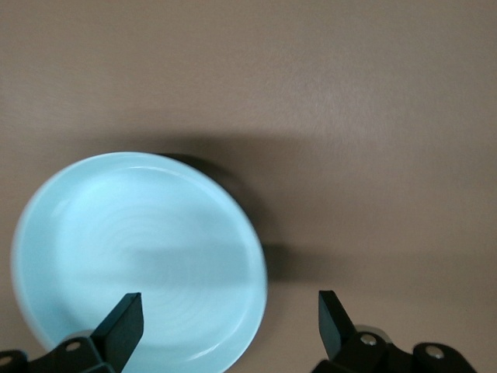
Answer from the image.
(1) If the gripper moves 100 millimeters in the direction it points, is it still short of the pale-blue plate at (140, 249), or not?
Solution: No
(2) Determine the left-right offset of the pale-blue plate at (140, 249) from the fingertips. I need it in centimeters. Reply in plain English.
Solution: For the fingers to line up with the pale-blue plate at (140, 249), the hand should shift 7.1 centimeters to the left.
